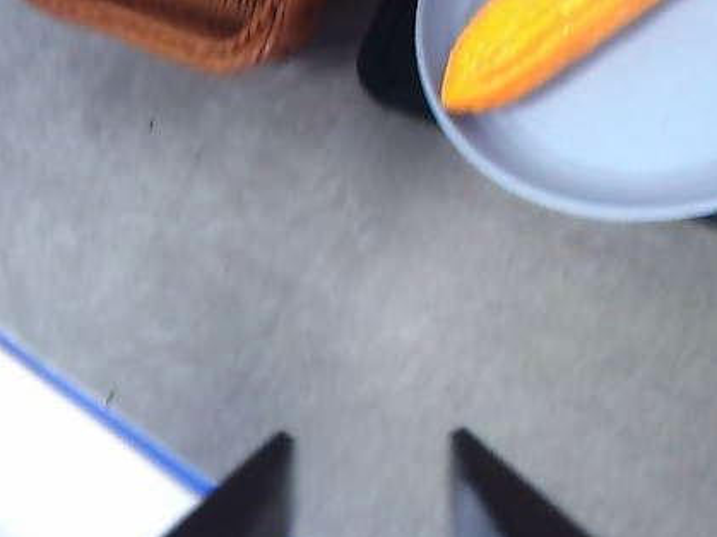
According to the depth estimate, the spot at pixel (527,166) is 33.0 cm from the camera.
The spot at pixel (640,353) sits 30.5 cm from the camera.
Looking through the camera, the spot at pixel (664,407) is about 29.7 cm away.
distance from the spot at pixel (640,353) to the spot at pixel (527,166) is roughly 9.0 cm
